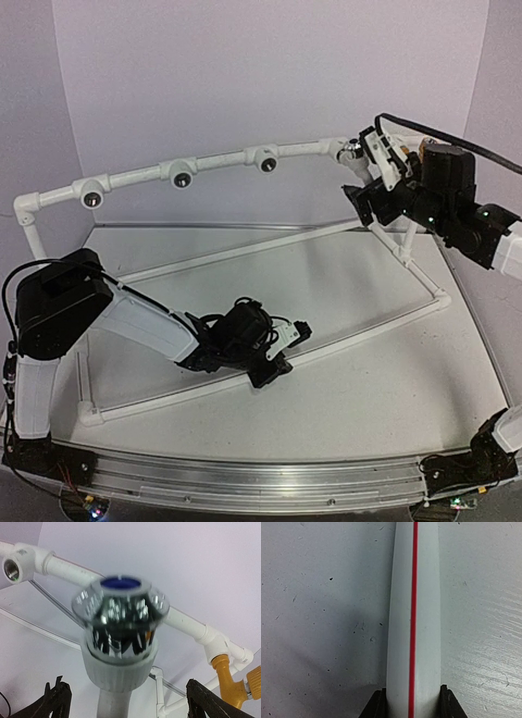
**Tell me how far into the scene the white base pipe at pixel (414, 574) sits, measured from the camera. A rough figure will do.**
Approx. 10 cm

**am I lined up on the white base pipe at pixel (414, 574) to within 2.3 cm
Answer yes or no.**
No

